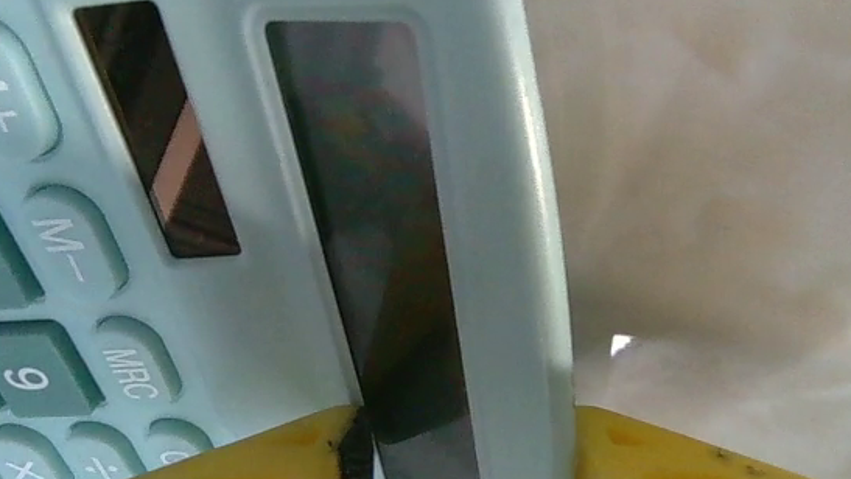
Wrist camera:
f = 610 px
How far from the tips of my gripper is the calculator at pixel (276, 120)?
Answer:
5.5 cm
